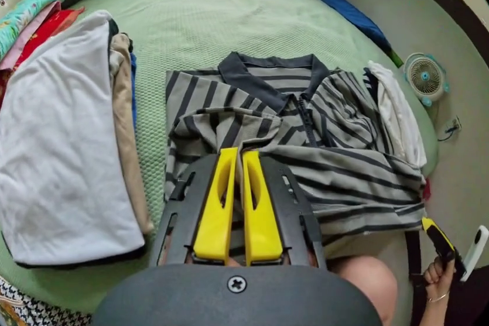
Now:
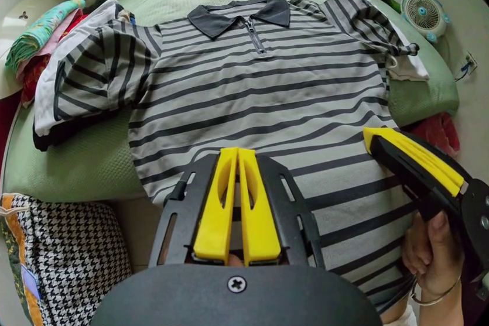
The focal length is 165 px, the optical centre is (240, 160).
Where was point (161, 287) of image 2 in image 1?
on the gripper
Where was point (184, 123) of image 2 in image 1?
hidden
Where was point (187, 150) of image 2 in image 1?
hidden
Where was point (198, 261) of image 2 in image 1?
on the gripper
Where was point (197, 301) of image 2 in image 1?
on the gripper
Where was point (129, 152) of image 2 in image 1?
hidden
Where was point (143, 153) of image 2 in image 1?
hidden
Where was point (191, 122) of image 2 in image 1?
hidden
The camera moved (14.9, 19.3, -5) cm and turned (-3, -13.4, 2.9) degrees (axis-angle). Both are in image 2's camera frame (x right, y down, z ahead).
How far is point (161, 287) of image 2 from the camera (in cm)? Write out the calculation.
Same point in image 1: it moves with the camera, so can't triangulate
Estimated depth ≈ 4.3 cm
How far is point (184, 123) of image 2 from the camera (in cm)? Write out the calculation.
Same point in image 1: hidden, so can't triangulate
Estimated depth ≈ 23.9 cm
